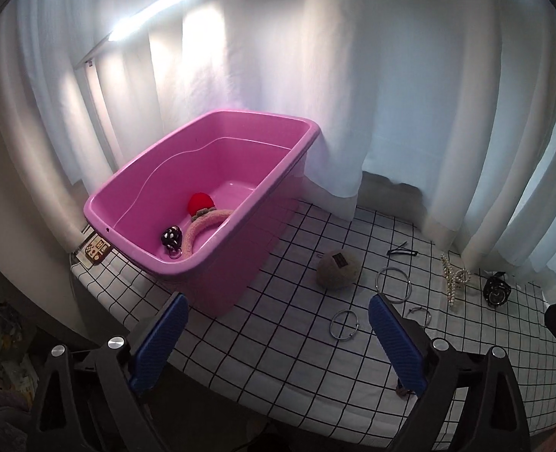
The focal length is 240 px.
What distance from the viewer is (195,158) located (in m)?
0.456

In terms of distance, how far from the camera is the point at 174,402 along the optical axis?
2.542ft

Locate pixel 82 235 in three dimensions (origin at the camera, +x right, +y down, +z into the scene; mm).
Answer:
(-505, 22, 450)

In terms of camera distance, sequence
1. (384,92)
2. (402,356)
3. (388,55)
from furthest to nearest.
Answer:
(384,92) → (388,55) → (402,356)

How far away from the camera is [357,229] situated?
18.23 inches

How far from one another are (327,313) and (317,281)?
61mm

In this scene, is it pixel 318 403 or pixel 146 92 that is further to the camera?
pixel 146 92

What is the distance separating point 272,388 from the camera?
0.883ft

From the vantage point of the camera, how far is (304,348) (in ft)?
1.018

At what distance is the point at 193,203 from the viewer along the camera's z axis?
472 mm

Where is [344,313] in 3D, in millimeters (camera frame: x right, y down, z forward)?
(106, 139, 345)

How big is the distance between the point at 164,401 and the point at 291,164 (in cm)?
115.1

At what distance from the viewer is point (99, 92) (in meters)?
0.356

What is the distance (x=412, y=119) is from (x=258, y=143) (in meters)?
0.310

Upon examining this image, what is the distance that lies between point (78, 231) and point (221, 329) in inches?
18.07

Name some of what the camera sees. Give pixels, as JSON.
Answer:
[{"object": "pink tub", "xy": [218, 264]}]

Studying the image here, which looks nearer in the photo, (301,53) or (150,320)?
(150,320)

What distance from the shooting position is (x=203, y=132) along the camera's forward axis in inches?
17.67
